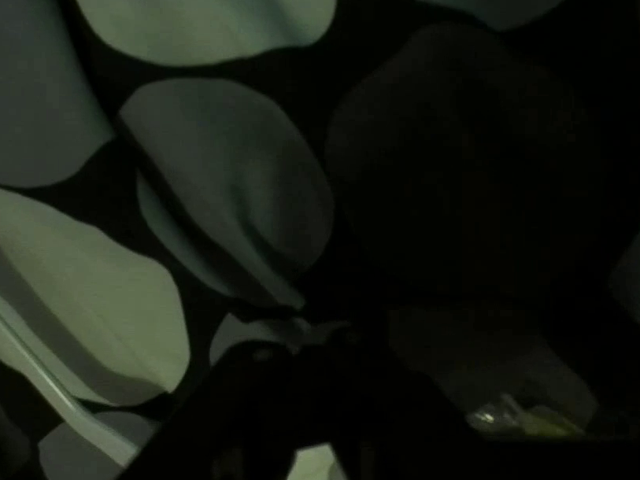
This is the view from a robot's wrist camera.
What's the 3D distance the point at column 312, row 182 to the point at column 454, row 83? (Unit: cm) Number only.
5.0

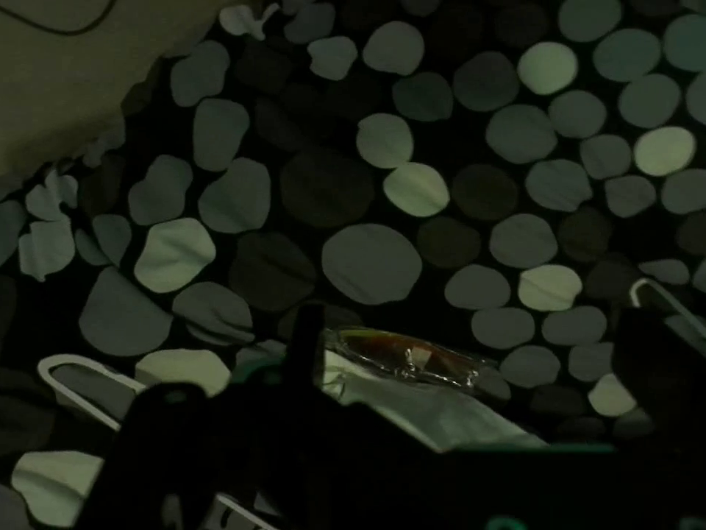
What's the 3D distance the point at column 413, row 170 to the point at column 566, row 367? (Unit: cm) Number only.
23.5

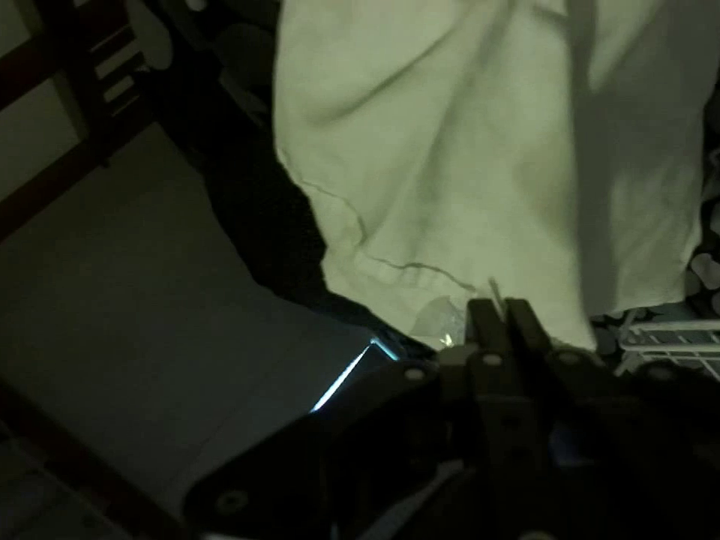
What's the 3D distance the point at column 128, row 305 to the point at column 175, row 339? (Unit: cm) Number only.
12.4

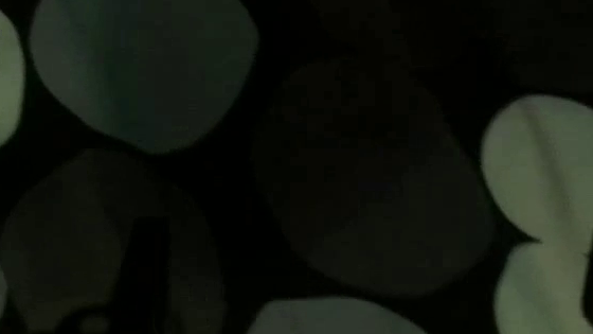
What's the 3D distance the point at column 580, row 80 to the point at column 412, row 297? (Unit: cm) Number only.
9.5

